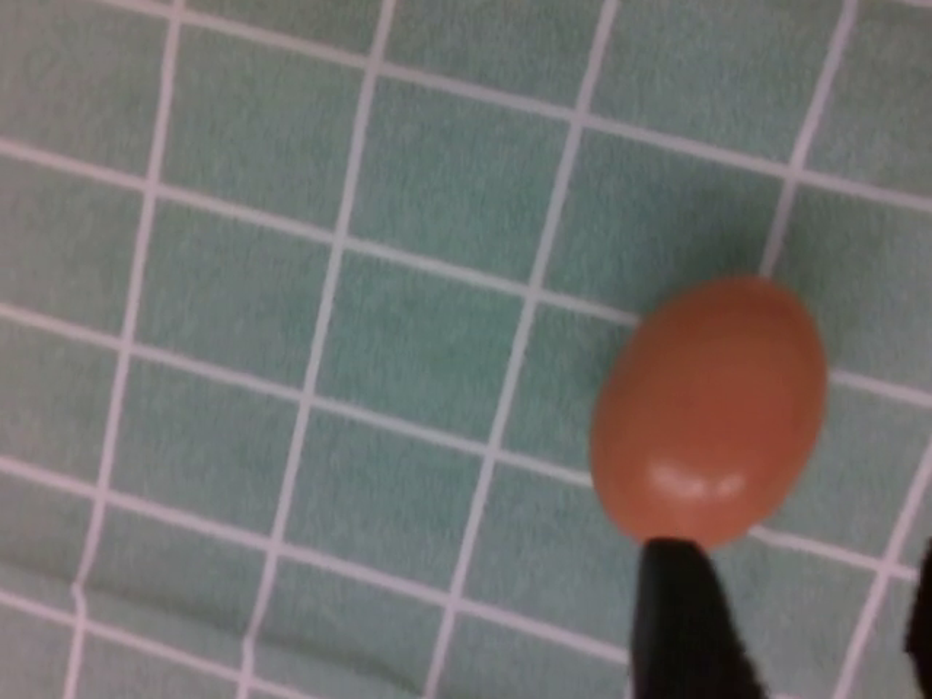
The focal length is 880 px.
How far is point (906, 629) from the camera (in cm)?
21.2
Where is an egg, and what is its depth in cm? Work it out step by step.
Location: (709, 407)
Edges: (646, 540), (774, 284)
Span in the image = √((774 − 646)² + (540 − 284)²) = 286 px
Actual span ≈ 5.7 cm
Depth = focal length × actual span ÷ span in the image = 880 × 5.7 ÷ 286 = 17.5 cm
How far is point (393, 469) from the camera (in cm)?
22.2
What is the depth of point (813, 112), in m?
0.19
